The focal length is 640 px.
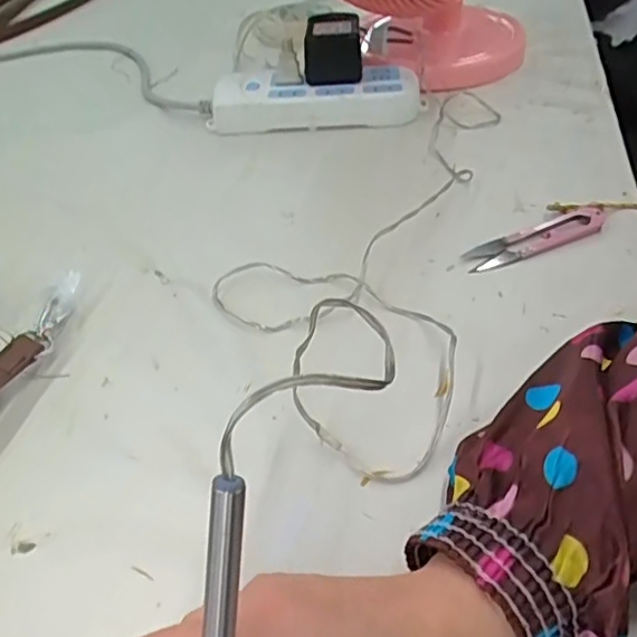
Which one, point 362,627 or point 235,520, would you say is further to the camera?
point 362,627

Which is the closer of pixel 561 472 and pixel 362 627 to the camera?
pixel 362 627

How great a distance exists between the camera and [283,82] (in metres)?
0.579

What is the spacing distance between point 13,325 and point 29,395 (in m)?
0.053

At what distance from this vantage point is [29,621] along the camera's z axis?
26.4cm

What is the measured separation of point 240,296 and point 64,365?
0.111 meters

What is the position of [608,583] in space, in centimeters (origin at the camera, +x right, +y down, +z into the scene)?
(9.6, 8.8, 21.3)

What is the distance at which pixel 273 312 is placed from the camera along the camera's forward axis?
39.3 cm

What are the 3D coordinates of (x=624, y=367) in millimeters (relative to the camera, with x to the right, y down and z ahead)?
(128, 20, 270)

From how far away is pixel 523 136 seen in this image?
53.5cm

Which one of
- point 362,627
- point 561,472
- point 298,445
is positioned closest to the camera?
point 362,627

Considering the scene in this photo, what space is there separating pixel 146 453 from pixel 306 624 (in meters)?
0.162

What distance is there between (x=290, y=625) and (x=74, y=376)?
9.12 inches

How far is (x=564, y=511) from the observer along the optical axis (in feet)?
0.732

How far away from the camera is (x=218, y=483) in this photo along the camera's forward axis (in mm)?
165

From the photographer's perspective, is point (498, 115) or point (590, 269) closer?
point (590, 269)

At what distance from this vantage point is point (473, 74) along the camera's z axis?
61.8 centimetres

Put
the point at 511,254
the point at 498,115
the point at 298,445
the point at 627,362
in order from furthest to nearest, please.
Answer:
the point at 498,115 → the point at 511,254 → the point at 298,445 → the point at 627,362

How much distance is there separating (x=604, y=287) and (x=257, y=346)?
21.4 centimetres

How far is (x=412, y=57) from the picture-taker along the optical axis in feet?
2.030

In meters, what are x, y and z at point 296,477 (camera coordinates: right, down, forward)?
(-0.010, 0.076, 0.305)

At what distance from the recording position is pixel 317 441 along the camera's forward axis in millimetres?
315

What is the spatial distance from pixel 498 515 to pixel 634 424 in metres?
0.066
